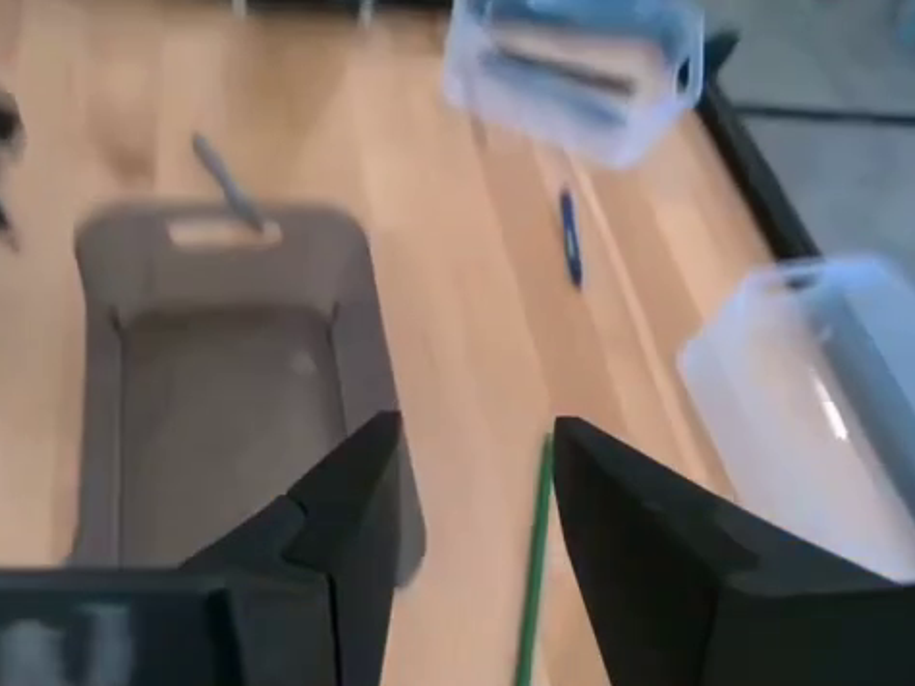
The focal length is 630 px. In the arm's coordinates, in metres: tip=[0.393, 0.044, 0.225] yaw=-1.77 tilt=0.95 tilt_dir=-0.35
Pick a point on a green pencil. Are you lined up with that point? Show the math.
Green pencil: at (535, 561)
Where the gripper would land if it went straight down: (327, 638)
Gap right in the picture ~ 0.109 m
Gap up in the picture ~ 0.041 m
Picture right, in the arm's axes = (cos(yaw), sin(yaw)) = (cos(-1.77), sin(-1.77)) = (-0.198, -0.980)
Picture up, in the arm's axes = (-sin(yaw), cos(yaw)) = (0.980, -0.198)
Move = gap right * picture right + gap up * picture up = 0.109 * (-0.198, -0.980) + 0.041 * (0.980, -0.198) = (0.019, -0.115) m
Target = tip + move = (0.393, 0.044) + (0.019, -0.115) = (0.412, -0.071) m
Length of the move = sqrt(0.019**2 + (-0.115)**2) = 0.117 m
Lined up (within 0.02 m)? 0.117 >= 0.02, so no
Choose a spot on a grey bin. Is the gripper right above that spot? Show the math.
Grey bin: at (226, 387)
Where the gripper would land if it went straight down: (327, 638)
Gap right in the picture ~ -0.067 m
Gap up in the picture ~ 0.125 m
Picture right, in the arm's axes = (cos(yaw), sin(yaw)) = (cos(-1.77), sin(-1.77)) = (-0.198, -0.980)
Picture up, in the arm's axes = (-sin(yaw), cos(yaw)) = (0.980, -0.198)
Move = gap right * picture right + gap up * picture up = -0.067 * (-0.198, -0.980) + 0.125 * (0.980, -0.198) = (0.136, 0.041) m
Target = tip + move = (0.393, 0.044) + (0.136, 0.041) = (0.529, 0.085) m
Length of the move = sqrt(0.136**2 + 0.041**2) = 0.142 m
Lined up (within 0.02 m)? 0.142 >= 0.02, so no
